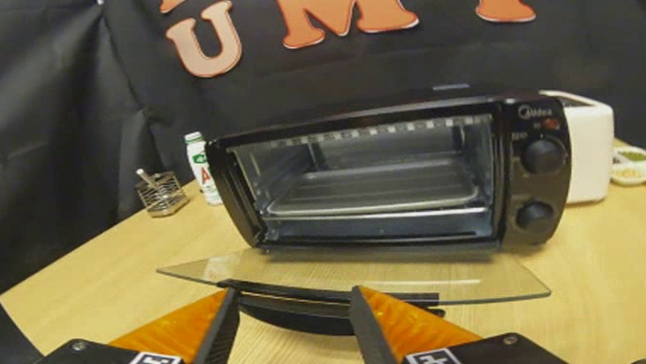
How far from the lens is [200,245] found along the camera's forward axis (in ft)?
1.252

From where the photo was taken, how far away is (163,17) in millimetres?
461

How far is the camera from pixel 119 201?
0.495 meters

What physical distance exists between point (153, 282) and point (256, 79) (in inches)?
30.20

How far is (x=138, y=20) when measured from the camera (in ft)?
1.305

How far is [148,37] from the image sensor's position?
1.506ft

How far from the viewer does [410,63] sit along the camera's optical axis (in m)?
0.657

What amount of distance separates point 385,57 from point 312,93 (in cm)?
31.9

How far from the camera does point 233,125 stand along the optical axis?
0.774 meters

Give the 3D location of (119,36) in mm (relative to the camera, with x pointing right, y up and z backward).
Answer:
(-764, 600, -367)

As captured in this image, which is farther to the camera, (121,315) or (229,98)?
(229,98)

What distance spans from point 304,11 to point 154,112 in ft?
2.341

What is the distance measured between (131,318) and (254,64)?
0.870m

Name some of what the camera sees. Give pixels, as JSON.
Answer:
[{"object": "smooth wood-look table", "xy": [631, 278]}, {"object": "clear glass door", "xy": [344, 276]}]

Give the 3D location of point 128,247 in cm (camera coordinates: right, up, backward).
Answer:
(-46.5, -18.1, -32.4)

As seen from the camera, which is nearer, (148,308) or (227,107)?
(148,308)

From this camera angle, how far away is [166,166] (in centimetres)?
62.1

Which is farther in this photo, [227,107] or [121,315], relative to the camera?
[227,107]
